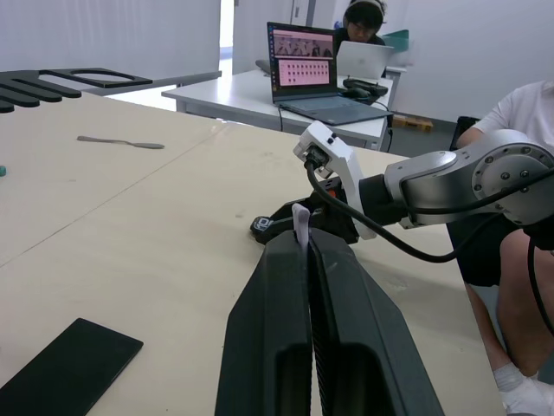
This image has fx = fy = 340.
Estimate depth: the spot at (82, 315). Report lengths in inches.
Looks like 9.9 in.
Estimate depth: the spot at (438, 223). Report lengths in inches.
Looks like 11.1 in.
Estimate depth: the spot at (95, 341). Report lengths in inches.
Looks like 9.2 in.
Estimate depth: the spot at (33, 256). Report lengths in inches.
Looks like 11.8 in.
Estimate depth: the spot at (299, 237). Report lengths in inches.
Looks like 3.5 in.
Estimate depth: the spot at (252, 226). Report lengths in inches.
Looks like 14.1 in.
